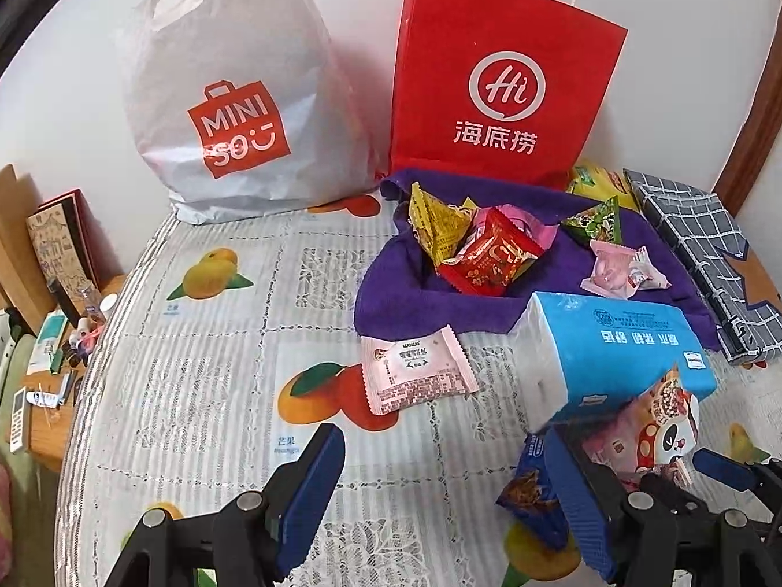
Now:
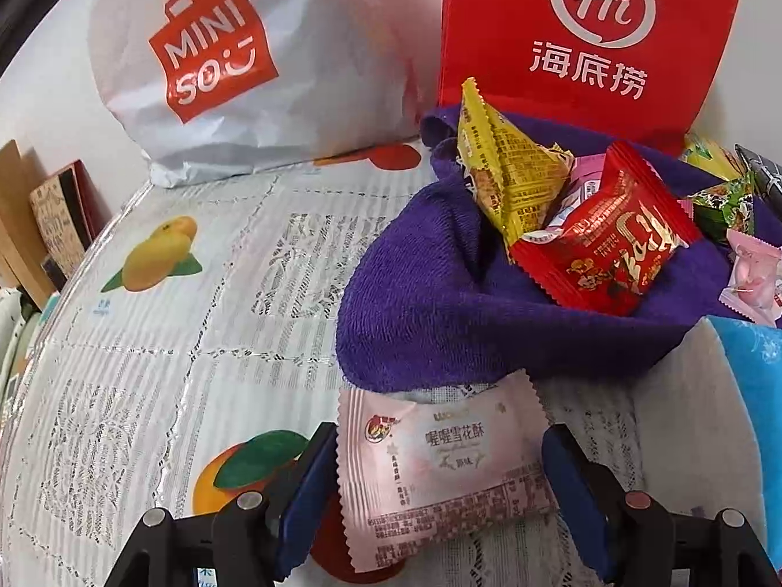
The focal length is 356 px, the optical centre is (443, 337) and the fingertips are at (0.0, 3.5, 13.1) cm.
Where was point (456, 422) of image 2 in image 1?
[413, 348]
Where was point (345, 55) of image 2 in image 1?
[334, 140]
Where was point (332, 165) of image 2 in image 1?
[322, 212]
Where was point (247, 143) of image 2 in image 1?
[264, 196]
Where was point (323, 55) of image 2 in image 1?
[321, 141]
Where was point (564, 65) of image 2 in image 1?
[477, 136]
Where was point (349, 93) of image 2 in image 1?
[335, 164]
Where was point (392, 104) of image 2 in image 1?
[361, 169]
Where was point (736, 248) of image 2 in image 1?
[596, 252]
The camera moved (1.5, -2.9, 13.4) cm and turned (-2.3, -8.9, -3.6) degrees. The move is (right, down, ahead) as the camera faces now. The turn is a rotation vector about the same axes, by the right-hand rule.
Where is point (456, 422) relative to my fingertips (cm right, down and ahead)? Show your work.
Same point in image 1: (413, 348)
Lens distortion: small
Without the rotation = (413, 348) rotated by (2.3, 8.9, 3.6) degrees = (468, 334)
Shift in y = 334 − 422 = -88 px
Pixels from centre = 334 − 337 = -3 px
Depth = (focal length × move down − pixels from centre × move ahead) / shift = (356 × (-2.9) − (-3) × 13.4) / (-88) = (-1032.4 − (-40.2)) / (-88) = -992.2 / (-88) = 11.3 cm
Right of the camera = (x − centre x) × depth / focal length = (456 − 443) × 11.3 / 356 = 0.4 cm
Down from the camera = (y − centre y) × depth / focal length = (422 − 337) × 11.3 / 356 = 2.7 cm
From the fingertips = (right, down, depth) − fingertips = (0.4, 2.7, 11.3) − (0.0, 3.5, 13.1) = (0.4, -0.8, -1.8) cm
Between the fingers? maybe
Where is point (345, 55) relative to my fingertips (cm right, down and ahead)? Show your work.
Same point in image 1: (334, 140)
Lens distortion: too large to triangulate
Depth by eye ≈ 17.2 cm
Right of the camera ≈ -6.5 cm
Down from the camera ≈ -18.6 cm
From the fingertips = (right, down, depth) − fingertips = (-6.5, -18.6, 17.2) − (0.0, 3.5, 13.1) = (-6.5, -22.1, 4.1) cm
Between the fingers? no
